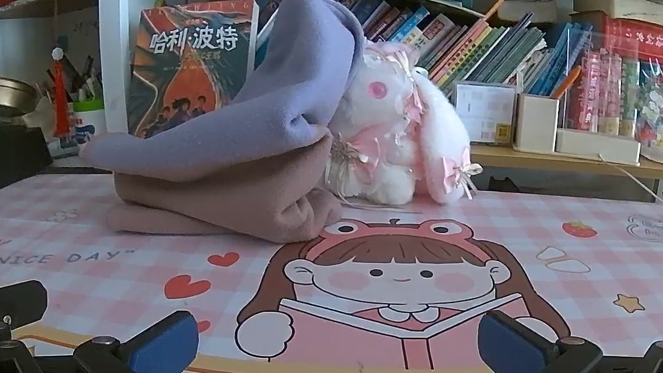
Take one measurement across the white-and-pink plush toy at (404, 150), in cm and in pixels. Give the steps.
Physical size ≈ 15.6 cm
Opposite edges: (401, 204), (411, 57)
Apparent size = sqrt((411 - 401)^2 + (204 - 57)^2) = 147 px
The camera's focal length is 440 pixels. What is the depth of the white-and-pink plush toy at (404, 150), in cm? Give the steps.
Distance from the camera = focal length * physical size / apparent size = 440 * 15.6 / 147 = 46.7 cm
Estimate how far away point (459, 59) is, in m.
0.546
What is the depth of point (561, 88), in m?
0.496
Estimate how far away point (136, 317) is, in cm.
25.6
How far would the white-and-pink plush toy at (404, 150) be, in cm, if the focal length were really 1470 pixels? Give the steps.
Distance from the camera = focal length * physical size / apparent size = 1470 * 15.6 / 147 = 156.0 cm
